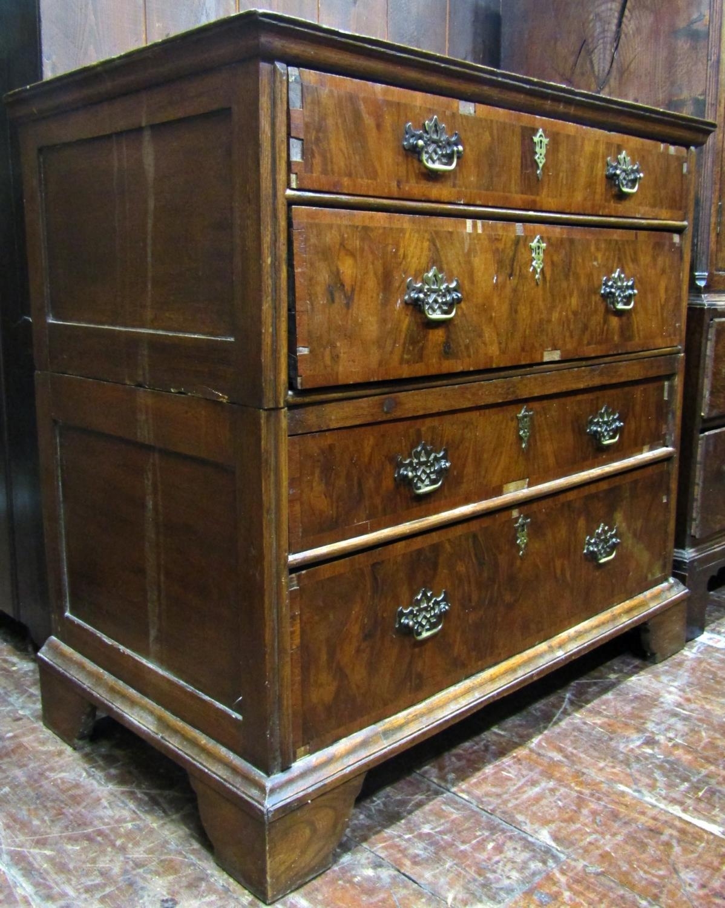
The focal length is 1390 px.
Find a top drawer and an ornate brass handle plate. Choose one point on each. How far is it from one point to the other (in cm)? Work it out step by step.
Top drawer: pixel (488, 160), depth ≈ 211.3 cm
Ornate brass handle plate: pixel (433, 145), depth ≈ 201.5 cm
Gap in the image plane ≈ 8.9 cm
Depth gap = 211.3 − 201.5 = 9.8 cm
Distance = √(gap in the image plane² + depth gap²) = √(8.9² + 9.8²) = 13.2 cm
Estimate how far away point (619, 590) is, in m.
2.571
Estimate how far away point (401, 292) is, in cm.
201.3
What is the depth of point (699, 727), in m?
2.413
